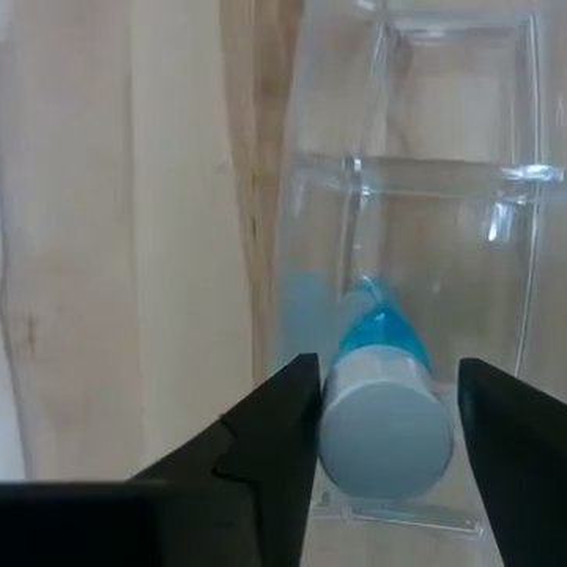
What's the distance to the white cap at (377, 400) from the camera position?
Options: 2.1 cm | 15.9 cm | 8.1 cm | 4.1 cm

8.1 cm

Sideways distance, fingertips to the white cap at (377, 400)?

0.5 cm left

